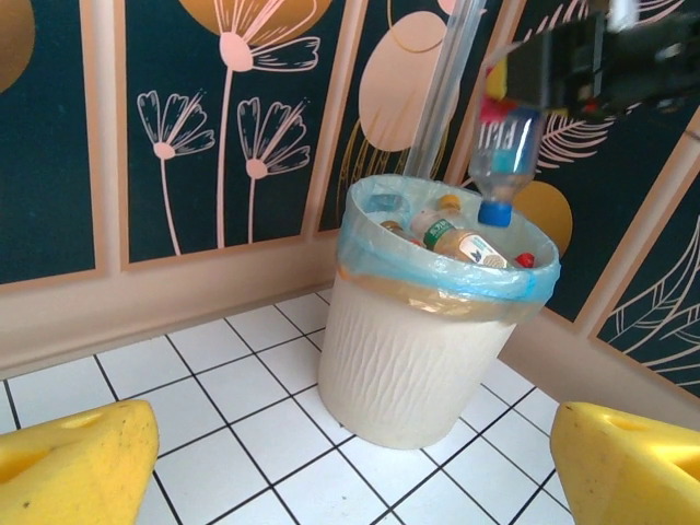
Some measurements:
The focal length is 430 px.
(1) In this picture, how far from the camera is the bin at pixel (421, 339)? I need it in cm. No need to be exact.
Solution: 46 cm.
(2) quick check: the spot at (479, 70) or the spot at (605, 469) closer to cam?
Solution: The spot at (605, 469).
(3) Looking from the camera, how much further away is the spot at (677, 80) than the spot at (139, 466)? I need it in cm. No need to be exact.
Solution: 21 cm.
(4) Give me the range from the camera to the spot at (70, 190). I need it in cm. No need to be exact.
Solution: 52 cm.
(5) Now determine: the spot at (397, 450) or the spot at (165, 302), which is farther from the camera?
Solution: The spot at (165, 302).
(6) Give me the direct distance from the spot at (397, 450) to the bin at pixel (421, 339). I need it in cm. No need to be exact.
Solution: 20 cm.
